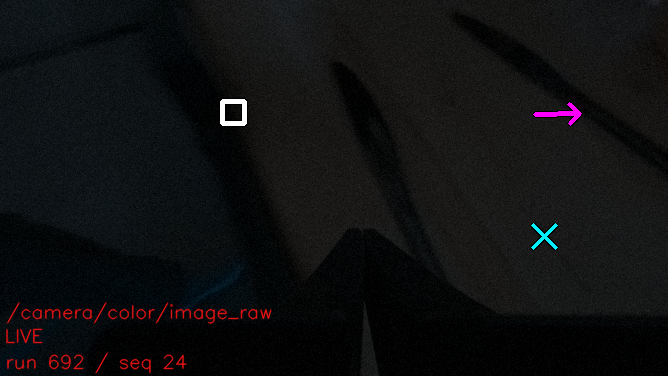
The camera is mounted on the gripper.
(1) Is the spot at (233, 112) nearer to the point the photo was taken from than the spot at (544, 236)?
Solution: No
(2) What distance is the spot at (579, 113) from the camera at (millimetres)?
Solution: About 217 mm from the camera.
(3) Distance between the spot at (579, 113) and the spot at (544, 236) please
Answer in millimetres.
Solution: The distance is about 94 mm.
